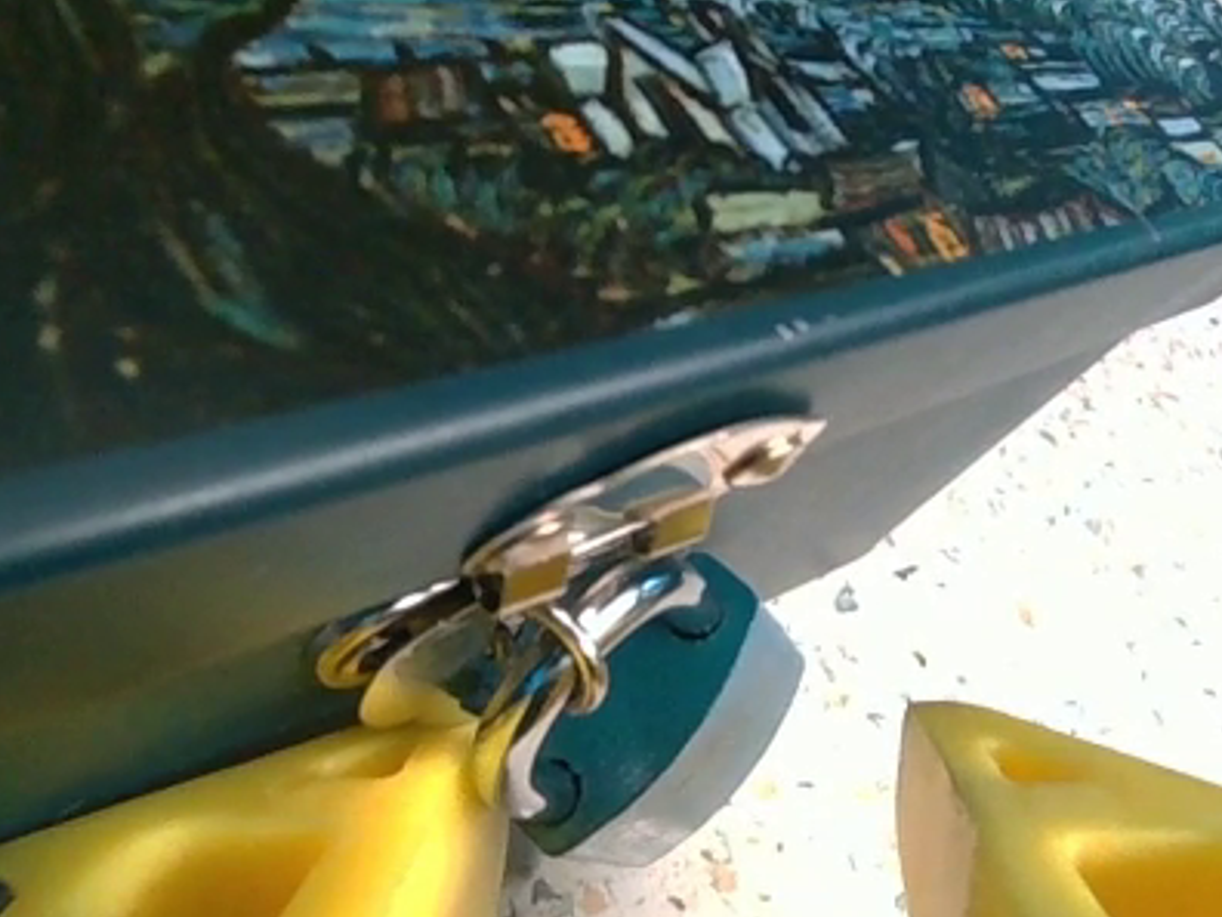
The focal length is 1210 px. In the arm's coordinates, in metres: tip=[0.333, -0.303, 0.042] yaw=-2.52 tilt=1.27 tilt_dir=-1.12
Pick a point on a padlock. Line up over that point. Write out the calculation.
Padlock: at (680, 720)
Going straight down, the gripper lands at: (701, 764)
Offset right in the image ≈ -0.007 m
Offset up in the image ≈ -0.003 m
Image right, in the arm's axes = (cos(yaw), sin(yaw)) = (cos(-2.52), sin(-2.52)) = (-0.813, -0.582)
Image up, in the arm's axes = (-sin(yaw), cos(yaw)) = (0.582, -0.813)
Move = offset right * image right + offset up * image up = -0.007 * (-0.813, -0.582) + (-0.003) * (0.582, -0.813) = (0.004, 0.007) m
Goal = tip + move = (0.333, -0.303) + (0.004, 0.007) = (0.337, -0.296) m
Length of the move = sqrt(0.004^2 + 0.007^2) = 0.008 m
Lined up already (within 0.02 m)? 0.008 < 0.02, so yes
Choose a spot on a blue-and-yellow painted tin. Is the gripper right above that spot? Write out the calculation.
Blue-and-yellow painted tin: at (470, 44)
Going straight down, the gripper lands at: (701, 764)
Offset right in the image ≈ -0.037 m
Offset up in the image ≈ 0.018 m
Image right, in the arm's axes = (cos(yaw), sin(yaw)) = (cos(-2.52), sin(-2.52)) = (-0.813, -0.582)
Image up, in the arm's axes = (-sin(yaw), cos(yaw)) = (0.582, -0.813)
Move = offset right * image right + offset up * image up = -0.037 * (-0.813, -0.582) + 0.018 * (0.582, -0.813) = (0.041, 0.007) m
Goal = tip + move = (0.333, -0.303) + (0.041, 0.007) = (0.374, -0.296) m
Length of the move = sqrt(0.041^2 + 0.007^2) = 0.042 m
Lined up (within 0.02 m)? 0.042 >= 0.02, so no
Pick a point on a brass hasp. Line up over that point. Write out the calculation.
Brass hasp: at (674, 486)
Going straight down, the gripper lands at: (701, 764)
Offset right in the image ≈ -0.017 m
Offset up in the image ≈ 0.001 m
Image right, in the arm's axes = (cos(yaw), sin(yaw)) = (cos(-2.52), sin(-2.52)) = (-0.813, -0.582)
Image up, in the arm's axes = (-sin(yaw), cos(yaw)) = (0.582, -0.813)
Move = offset right * image right + offset up * image up = -0.017 * (-0.813, -0.582) + 0.001 * (0.582, -0.813) = (0.014, 0.009) m
Goal = tip + move = (0.333, -0.303) + (0.014, 0.009) = (0.347, -0.294) m
Length of the move = sqrt(0.014^2 + 0.009^2) = 0.017 m
Lined up already (within 0.02 m)? 0.017 < 0.02, so yes
